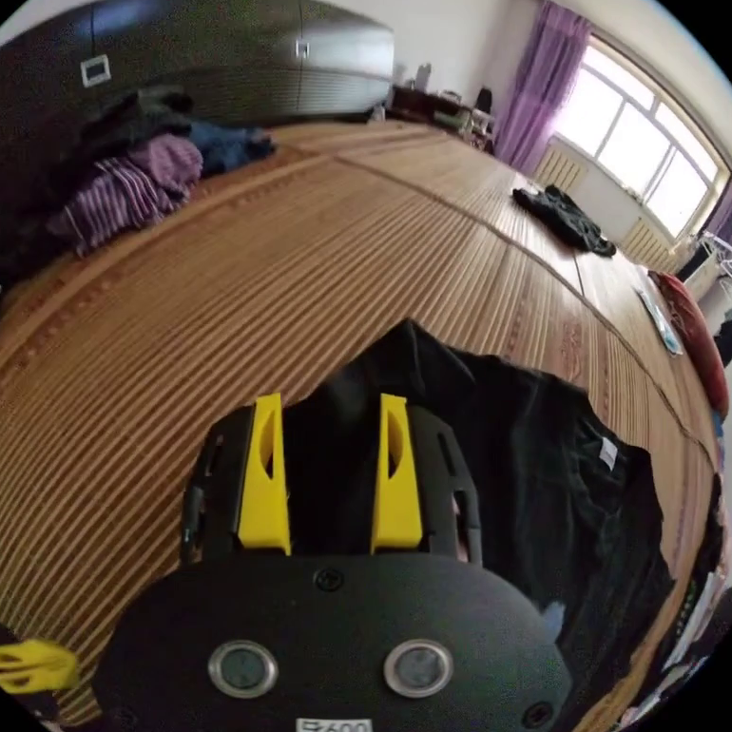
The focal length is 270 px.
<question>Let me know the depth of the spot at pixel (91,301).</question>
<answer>15.1 cm</answer>
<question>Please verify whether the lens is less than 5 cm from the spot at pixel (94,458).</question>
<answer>nope</answer>
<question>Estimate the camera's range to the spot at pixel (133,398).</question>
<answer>12.5 cm</answer>
